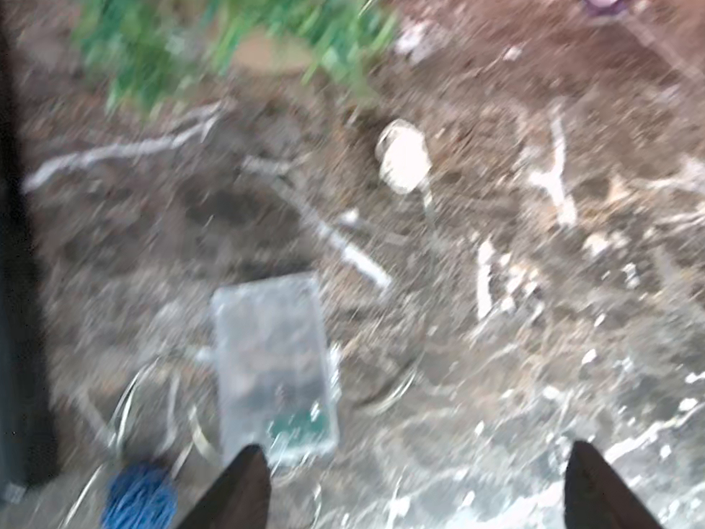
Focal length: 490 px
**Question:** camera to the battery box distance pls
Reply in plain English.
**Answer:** Approximately 23.3 centimetres.

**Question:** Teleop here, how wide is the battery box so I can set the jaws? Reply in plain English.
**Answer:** I'd estimate 5.6 centimetres.

